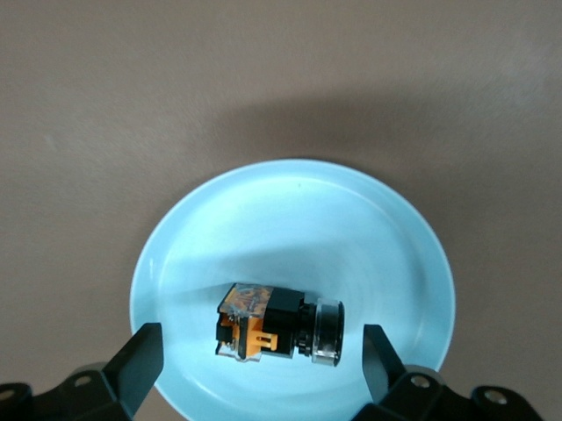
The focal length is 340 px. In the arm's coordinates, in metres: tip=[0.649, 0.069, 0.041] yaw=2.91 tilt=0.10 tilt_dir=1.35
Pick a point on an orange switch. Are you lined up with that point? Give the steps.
Orange switch: at (278, 322)
Going straight down, the gripper lands at: (263, 332)
Gap right in the picture ≈ 0.008 m
Gap up in the picture ≈ 0.004 m
Picture right, in the arm's axes = (cos(yaw), sin(yaw)) = (cos(2.91), sin(2.91)) = (-0.973, 0.230)
Picture up, in the arm's axes = (-sin(yaw), cos(yaw)) = (-0.230, -0.973)
Move = gap right * picture right + gap up * picture up = 0.008 * (-0.973, 0.230) + 0.004 * (-0.230, -0.973) = (-0.009, -0.002) m
Target = tip + move = (0.649, 0.069) + (-0.009, -0.002) = (0.640, 0.067) m
Distance to move = sqrt((-0.009)^2 + (-0.002)^2) = 0.009 m
Lined up (within 0.02 m)? 0.009 < 0.02, so yes
